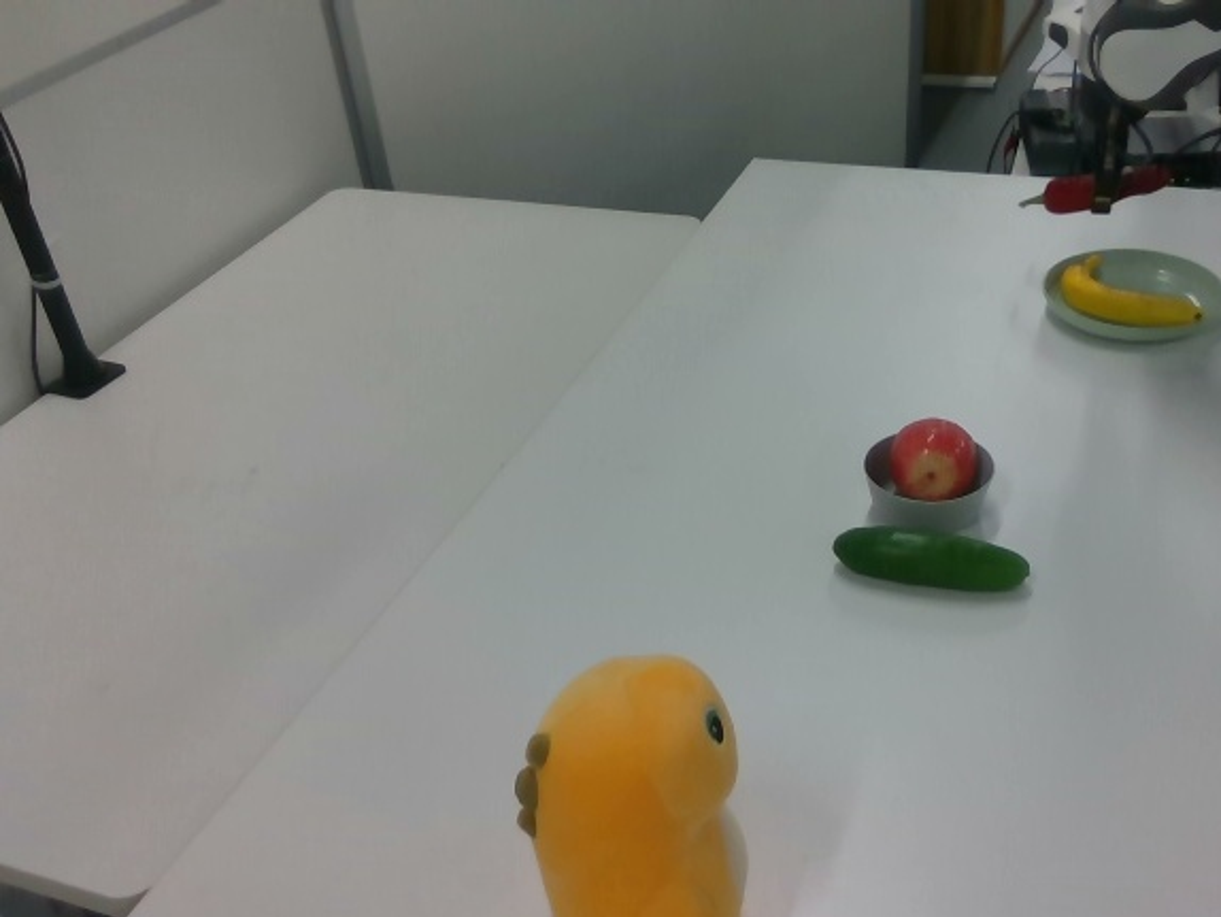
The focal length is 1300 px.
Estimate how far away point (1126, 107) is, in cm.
133.3
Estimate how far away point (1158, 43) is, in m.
1.13
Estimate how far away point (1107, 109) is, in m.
1.34
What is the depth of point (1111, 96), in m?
1.33
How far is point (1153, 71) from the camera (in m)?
1.15
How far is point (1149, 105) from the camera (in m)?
1.18
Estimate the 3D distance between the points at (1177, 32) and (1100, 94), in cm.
21.8
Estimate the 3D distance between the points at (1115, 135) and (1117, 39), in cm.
21.8
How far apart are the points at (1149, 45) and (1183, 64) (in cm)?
3.4
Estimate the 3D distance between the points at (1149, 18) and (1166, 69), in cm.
4.6
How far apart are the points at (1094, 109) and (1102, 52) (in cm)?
18.1
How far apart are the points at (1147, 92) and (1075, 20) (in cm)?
20.3
